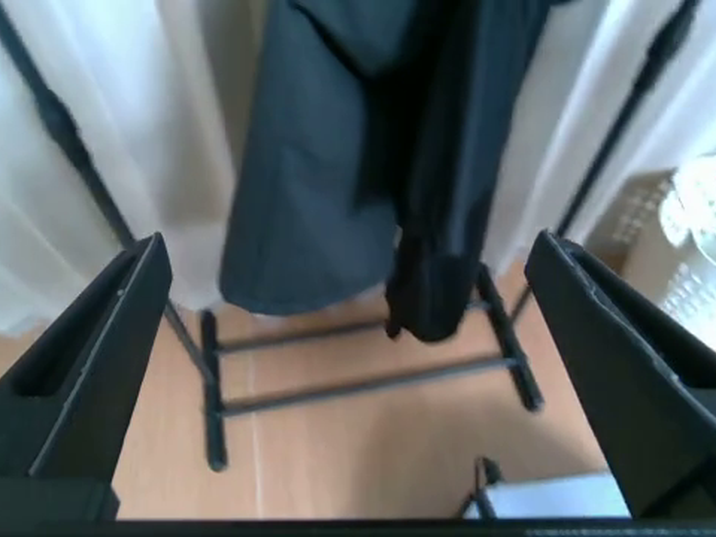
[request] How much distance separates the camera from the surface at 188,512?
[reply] Depth: 102.1 cm.
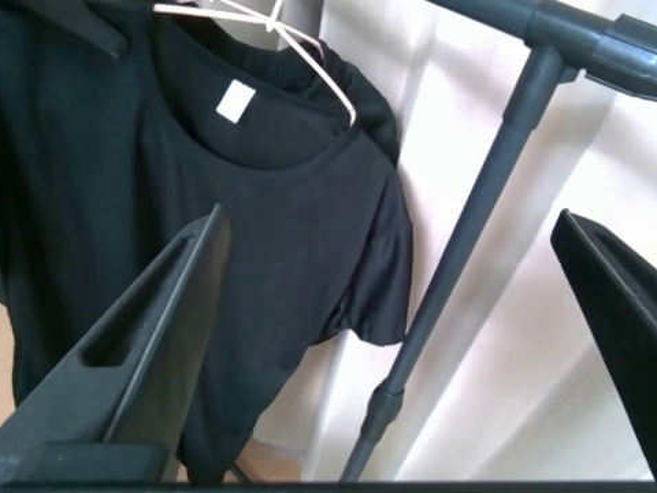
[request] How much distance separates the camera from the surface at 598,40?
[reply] Depth: 20.8 cm.
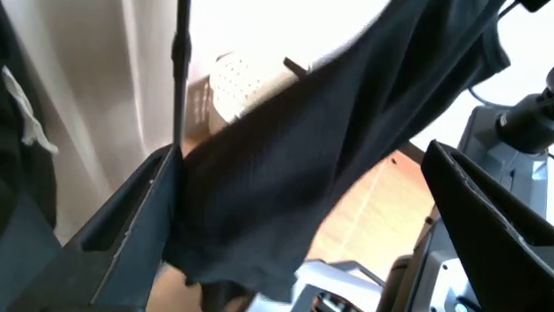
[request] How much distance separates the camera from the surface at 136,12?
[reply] Depth: 65.8 cm.
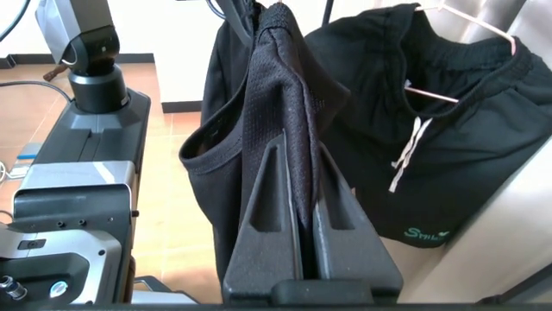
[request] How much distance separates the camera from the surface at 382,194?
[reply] Depth: 57.5 cm.
